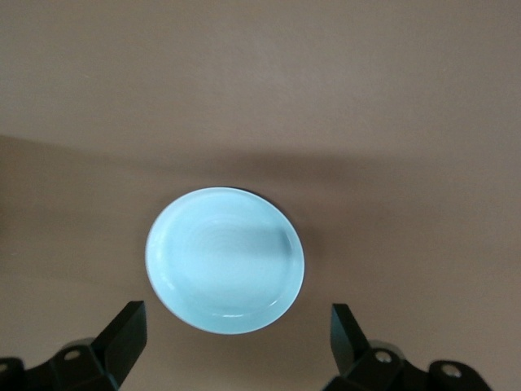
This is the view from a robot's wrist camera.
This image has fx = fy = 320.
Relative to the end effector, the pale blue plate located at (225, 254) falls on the left.
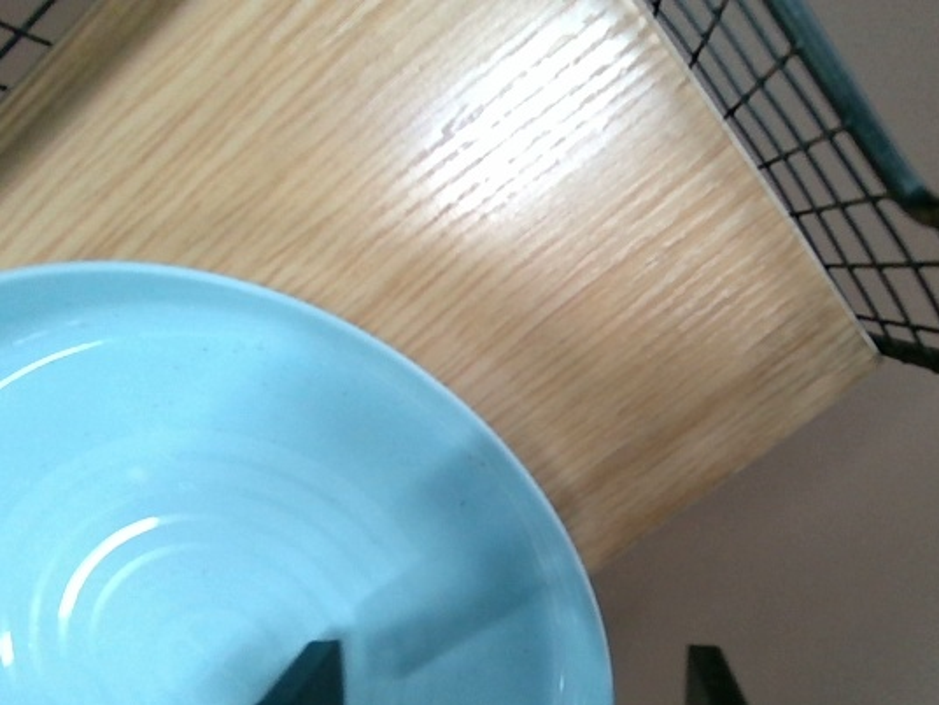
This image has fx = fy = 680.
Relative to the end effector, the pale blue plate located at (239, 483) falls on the left.
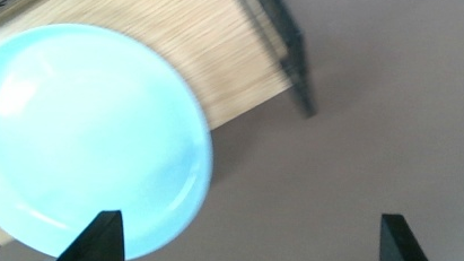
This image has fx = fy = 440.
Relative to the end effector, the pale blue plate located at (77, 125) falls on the left.
